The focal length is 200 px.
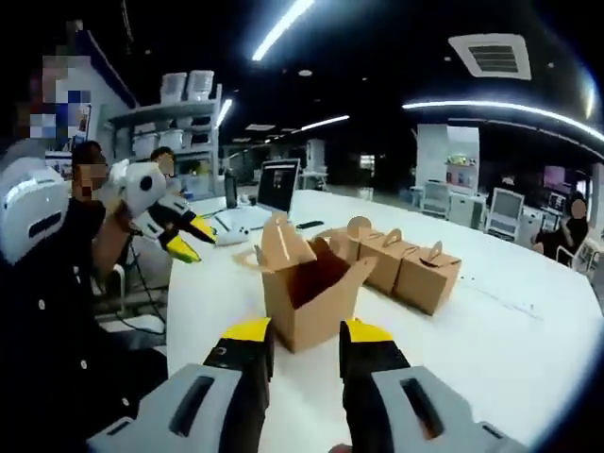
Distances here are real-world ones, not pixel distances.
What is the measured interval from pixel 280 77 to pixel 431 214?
347.4cm

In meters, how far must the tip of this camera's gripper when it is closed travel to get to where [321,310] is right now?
0.090

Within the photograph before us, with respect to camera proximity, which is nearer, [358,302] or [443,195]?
[358,302]

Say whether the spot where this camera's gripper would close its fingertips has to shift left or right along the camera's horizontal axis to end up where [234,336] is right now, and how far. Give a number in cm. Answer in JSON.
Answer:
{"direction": "left", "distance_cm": 4.6}

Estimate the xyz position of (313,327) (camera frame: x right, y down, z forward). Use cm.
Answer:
(0.9, 11.8, 21.7)

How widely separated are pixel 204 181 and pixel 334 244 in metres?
2.262

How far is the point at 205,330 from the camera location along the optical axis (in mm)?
249

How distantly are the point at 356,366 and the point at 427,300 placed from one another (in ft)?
0.955

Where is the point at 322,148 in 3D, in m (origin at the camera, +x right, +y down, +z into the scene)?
(0.455, -2.265, 5.375)

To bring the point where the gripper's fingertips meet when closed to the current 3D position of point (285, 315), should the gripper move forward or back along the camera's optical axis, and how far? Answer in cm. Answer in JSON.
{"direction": "forward", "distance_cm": 8.6}

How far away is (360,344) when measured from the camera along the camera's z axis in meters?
0.080

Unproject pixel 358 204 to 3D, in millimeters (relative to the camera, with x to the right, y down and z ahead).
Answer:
(324, -147, 1214)

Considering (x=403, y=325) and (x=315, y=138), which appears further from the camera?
(x=315, y=138)

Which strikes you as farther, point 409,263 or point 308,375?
point 409,263

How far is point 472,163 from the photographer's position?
100.73 inches

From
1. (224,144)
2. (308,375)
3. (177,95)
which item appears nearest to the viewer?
(308,375)

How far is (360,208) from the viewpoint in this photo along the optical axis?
1.096 meters

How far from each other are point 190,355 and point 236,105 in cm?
496.0

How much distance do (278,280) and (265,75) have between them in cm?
361.2

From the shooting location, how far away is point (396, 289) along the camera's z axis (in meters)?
0.334

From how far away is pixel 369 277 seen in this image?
15.10 inches

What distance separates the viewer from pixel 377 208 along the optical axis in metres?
1.118

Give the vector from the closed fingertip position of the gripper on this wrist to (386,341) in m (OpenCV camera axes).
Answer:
(0.028, 0.000, -0.048)

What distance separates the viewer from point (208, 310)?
0.969 ft

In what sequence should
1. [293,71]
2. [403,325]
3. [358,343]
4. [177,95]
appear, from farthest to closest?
[293,71], [177,95], [403,325], [358,343]

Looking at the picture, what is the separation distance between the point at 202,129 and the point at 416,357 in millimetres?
3740

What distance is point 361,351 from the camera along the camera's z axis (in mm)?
74
